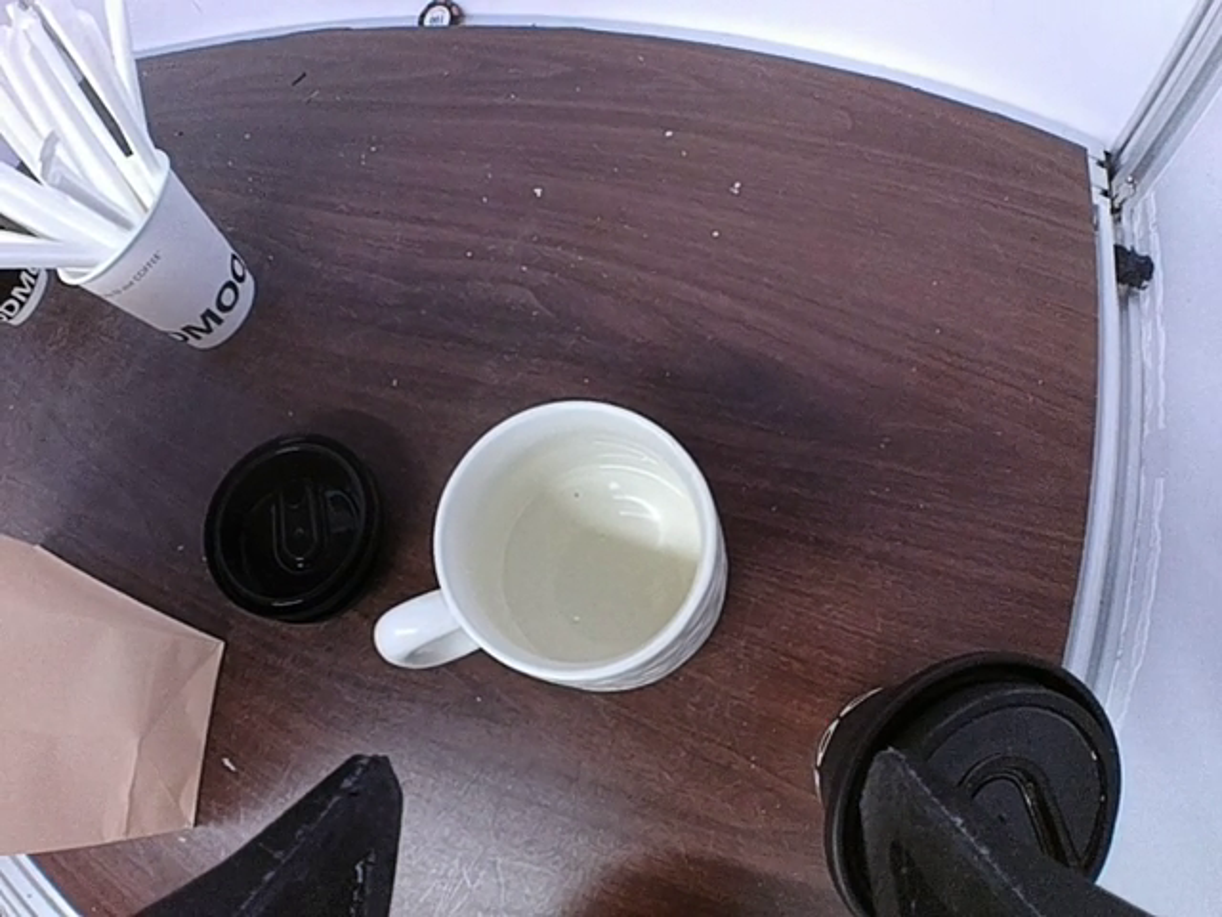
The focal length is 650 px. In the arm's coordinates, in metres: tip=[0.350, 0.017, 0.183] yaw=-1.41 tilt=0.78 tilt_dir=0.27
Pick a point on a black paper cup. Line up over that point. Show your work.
Black paper cup: at (1003, 725)
Going straight down, the gripper lands at: (676, 729)
Offset right in the picture ~ 0.088 m
Offset up in the picture ~ 0.001 m
Picture right, in the arm's axes = (cos(yaw), sin(yaw)) = (cos(-1.41), sin(-1.41)) = (0.160, -0.987)
Picture up, in the arm's axes = (-sin(yaw), cos(yaw)) = (0.987, 0.160)
Move = offset right * picture right + offset up * picture up = 0.088 * (0.160, -0.987) + 0.001 * (0.987, 0.160) = (0.015, -0.087) m
Target = tip + move = (0.350, 0.017) + (0.015, -0.087) = (0.365, -0.070) m
Distance to move = sqrt(0.015**2 + (-0.087)**2) = 0.088 m
Lined up already (within 0.02 m)? 0.088 >= 0.02, so no
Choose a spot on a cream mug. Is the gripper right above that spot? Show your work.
Cream mug: at (579, 549)
Going straight down, the gripper lands at: (676, 729)
Offset right in the picture ~ -0.039 m
Offset up in the picture ~ 0.078 m
Picture right, in the arm's axes = (cos(yaw), sin(yaw)) = (cos(-1.41), sin(-1.41)) = (0.160, -0.987)
Picture up, in the arm's axes = (-sin(yaw), cos(yaw)) = (0.987, 0.160)
Move = offset right * picture right + offset up * picture up = -0.039 * (0.160, -0.987) + 0.078 * (0.987, 0.160) = (0.071, 0.051) m
Target = tip + move = (0.350, 0.017) + (0.071, 0.051) = (0.421, 0.068) m
Distance to move = sqrt(0.071**2 + 0.051**2) = 0.087 m
Lined up (within 0.02 m)? 0.087 >= 0.02, so no
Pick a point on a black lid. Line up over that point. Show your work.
Black lid: at (294, 514)
Going straight down, the gripper lands at: (676, 729)
Offset right in the picture ~ -0.174 m
Offset up in the picture ~ 0.093 m
Picture right, in the arm's axes = (cos(yaw), sin(yaw)) = (cos(-1.41), sin(-1.41)) = (0.160, -0.987)
Picture up, in the arm's axes = (-sin(yaw), cos(yaw)) = (0.987, 0.160)
Move = offset right * picture right + offset up * picture up = -0.174 * (0.160, -0.987) + 0.093 * (0.987, 0.160) = (0.064, 0.187) m
Target = tip + move = (0.350, 0.017) + (0.064, 0.187) = (0.414, 0.204) m
Distance to move = sqrt(0.064**2 + 0.187**2) = 0.198 m
Lined up already (within 0.02 m)? 0.198 >= 0.02, so no
